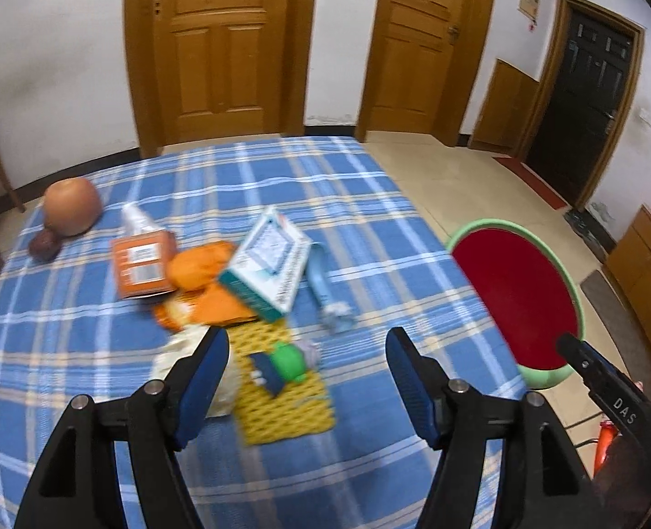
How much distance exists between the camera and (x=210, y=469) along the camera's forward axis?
125mm

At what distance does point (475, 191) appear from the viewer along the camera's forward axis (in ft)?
5.106

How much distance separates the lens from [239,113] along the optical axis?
1.496 m

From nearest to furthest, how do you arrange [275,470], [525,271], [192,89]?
[275,470] < [525,271] < [192,89]

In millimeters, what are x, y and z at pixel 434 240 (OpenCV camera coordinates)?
(118, -25, 287)

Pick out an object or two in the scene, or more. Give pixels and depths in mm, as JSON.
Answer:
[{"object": "worktop", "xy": [360, 211], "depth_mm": 303}, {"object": "basin", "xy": [520, 294], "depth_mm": 389}]

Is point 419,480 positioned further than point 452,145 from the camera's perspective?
No

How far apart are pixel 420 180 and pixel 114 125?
1.755 metres

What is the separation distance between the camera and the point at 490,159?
80.22 inches

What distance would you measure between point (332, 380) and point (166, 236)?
15.0 centimetres

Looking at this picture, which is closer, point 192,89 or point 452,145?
point 192,89

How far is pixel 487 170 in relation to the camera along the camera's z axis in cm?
184.5

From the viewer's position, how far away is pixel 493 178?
1763mm

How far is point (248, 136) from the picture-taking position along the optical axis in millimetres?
1632

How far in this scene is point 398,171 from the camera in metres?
1.541

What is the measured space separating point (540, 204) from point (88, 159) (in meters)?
3.074

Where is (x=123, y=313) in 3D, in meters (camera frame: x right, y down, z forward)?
(-0.164, 0.041, 0.184)

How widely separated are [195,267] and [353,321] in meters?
0.117
